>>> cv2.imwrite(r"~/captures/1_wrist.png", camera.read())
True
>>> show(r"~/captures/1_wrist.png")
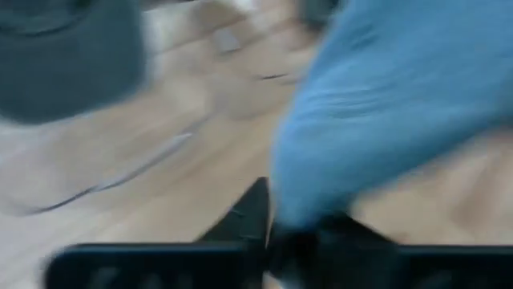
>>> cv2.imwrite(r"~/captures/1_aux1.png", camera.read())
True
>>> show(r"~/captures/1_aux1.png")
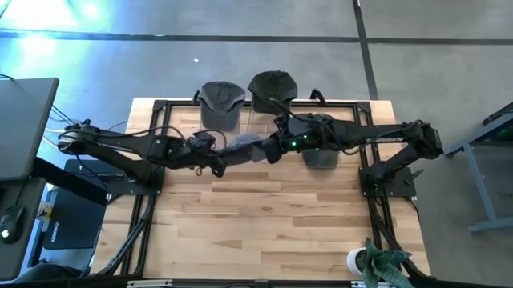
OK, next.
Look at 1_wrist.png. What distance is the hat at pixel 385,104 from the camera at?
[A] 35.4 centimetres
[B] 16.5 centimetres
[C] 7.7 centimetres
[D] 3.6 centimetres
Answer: [C]
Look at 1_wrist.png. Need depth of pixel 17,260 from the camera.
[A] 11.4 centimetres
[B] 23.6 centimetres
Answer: [B]
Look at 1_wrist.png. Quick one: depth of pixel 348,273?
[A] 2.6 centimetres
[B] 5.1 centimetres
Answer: [B]
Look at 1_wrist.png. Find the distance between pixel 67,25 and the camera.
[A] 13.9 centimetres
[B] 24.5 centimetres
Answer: [B]
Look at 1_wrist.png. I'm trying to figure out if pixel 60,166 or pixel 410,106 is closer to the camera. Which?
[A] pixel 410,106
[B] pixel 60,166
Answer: [A]
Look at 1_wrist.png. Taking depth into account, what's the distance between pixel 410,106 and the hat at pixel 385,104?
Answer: 0.7 centimetres.
